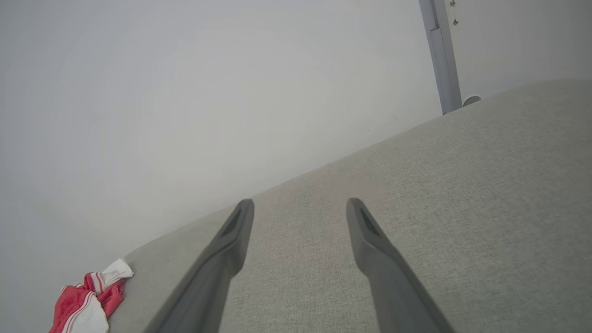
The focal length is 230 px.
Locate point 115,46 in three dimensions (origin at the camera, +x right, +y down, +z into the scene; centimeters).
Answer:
(-39.6, -26.2, 48.7)

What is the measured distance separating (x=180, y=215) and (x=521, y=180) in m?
0.816

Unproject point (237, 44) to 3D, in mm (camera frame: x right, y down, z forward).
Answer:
(-125, -264, 492)

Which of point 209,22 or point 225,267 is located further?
point 209,22

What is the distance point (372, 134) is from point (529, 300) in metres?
0.477

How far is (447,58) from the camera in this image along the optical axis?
52.1 cm

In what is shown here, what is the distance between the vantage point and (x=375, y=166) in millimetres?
352

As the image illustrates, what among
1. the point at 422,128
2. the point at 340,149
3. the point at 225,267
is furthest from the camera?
the point at 340,149

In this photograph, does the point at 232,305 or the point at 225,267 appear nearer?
the point at 225,267

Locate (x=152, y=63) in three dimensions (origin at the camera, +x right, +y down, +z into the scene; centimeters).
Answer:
(-32.4, -23.3, 50.9)

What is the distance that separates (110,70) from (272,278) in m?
0.586

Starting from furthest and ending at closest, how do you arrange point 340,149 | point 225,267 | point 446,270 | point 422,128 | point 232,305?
point 340,149 → point 422,128 → point 232,305 → point 446,270 → point 225,267

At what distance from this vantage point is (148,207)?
736mm

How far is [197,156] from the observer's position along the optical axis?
63.3cm

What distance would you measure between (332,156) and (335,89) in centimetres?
17.7

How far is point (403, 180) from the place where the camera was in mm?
297

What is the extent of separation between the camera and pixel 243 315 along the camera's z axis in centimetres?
25.2

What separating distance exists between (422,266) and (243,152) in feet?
1.670

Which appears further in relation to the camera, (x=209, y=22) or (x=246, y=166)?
(x=246, y=166)

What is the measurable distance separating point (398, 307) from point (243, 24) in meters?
0.548

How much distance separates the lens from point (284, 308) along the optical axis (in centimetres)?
23.4

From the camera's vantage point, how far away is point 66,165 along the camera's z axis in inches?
25.62

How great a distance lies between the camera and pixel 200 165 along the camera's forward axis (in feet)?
2.122
